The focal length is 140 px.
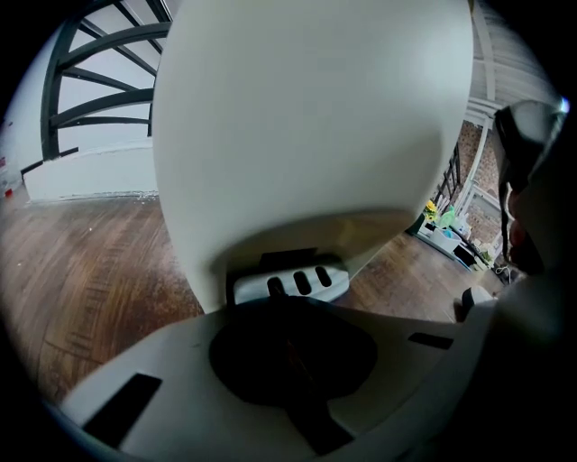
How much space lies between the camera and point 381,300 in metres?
0.168

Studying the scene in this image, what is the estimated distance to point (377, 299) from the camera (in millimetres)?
171

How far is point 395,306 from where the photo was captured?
0.162 m

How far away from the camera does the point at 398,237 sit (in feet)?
1.264

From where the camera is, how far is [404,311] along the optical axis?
155 mm

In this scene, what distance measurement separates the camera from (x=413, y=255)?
0.304 metres

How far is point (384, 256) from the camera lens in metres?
0.263

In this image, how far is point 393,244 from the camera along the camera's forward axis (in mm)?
324
